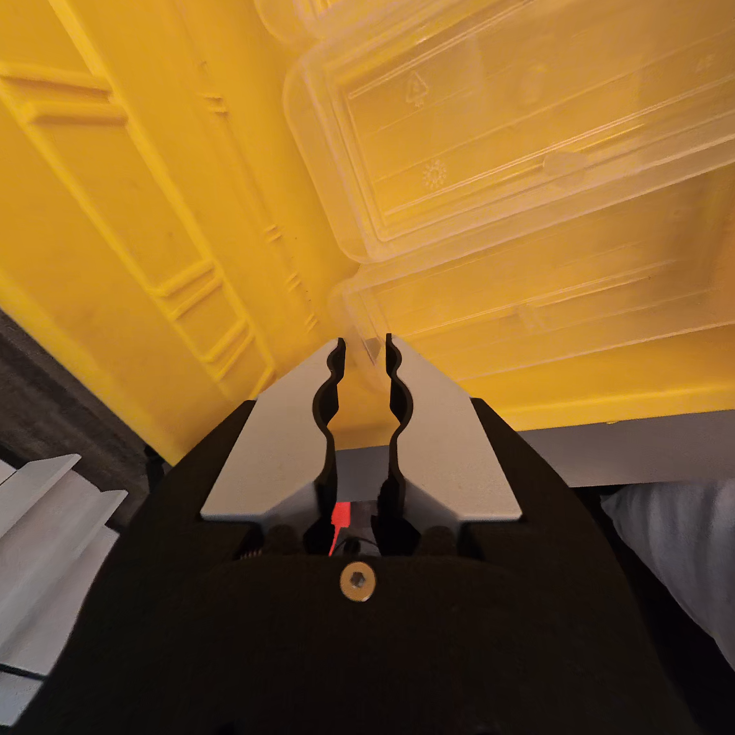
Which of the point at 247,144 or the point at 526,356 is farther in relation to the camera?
the point at 526,356

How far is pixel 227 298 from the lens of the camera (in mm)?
110

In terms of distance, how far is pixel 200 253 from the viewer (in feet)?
0.331

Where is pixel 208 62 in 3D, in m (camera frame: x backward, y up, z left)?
(-0.109, 0.108, 0.056)

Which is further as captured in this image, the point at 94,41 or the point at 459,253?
the point at 459,253

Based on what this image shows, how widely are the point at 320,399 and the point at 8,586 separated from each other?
2495 mm

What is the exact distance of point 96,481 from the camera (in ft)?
6.109

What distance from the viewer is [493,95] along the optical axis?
10.8 cm

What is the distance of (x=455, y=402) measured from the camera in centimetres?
9.4

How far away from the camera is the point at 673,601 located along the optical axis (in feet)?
1.254

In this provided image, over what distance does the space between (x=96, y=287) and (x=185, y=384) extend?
0.032 metres

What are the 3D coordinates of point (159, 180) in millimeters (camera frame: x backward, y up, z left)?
(-89, 54, 60)

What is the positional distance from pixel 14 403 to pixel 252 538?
2.171 metres

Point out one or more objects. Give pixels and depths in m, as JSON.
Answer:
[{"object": "yellow bin", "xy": [159, 199], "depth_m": 0.089}, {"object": "white cloth", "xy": [676, 557], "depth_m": 0.361}]

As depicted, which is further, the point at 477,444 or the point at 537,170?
the point at 537,170

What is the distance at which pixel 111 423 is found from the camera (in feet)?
4.862

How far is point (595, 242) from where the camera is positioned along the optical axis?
0.133 meters

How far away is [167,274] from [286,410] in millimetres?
52
